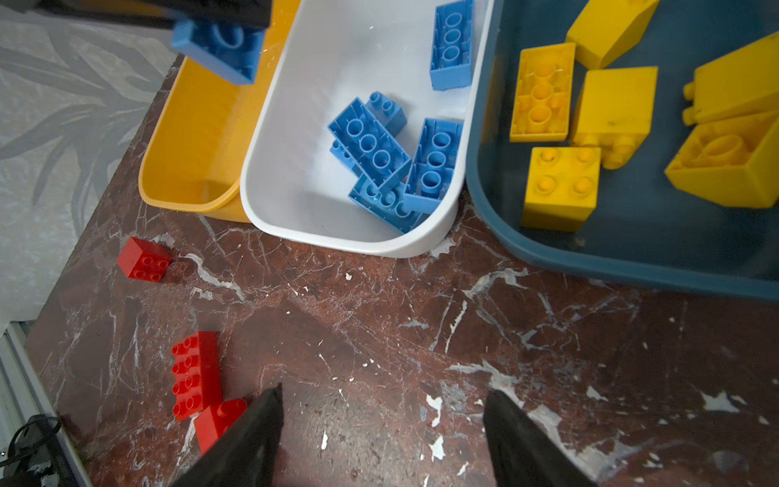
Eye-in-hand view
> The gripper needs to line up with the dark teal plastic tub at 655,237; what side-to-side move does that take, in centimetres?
15.8 right
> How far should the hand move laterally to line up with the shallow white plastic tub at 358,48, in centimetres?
1.7 left
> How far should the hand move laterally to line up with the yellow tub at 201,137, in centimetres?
20.4 left
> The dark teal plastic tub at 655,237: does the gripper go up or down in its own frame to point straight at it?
up
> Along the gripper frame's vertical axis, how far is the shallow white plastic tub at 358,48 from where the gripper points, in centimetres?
13.0 up
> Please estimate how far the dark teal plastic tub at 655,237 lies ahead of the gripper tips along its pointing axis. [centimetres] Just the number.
7.6
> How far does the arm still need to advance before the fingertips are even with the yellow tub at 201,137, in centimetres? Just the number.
28.0
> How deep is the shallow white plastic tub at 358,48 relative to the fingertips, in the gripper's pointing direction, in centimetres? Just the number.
27.6
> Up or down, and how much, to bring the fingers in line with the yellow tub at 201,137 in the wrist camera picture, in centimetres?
4.8 up
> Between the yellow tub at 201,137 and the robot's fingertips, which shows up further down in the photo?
the robot's fingertips
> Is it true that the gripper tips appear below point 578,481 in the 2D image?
no
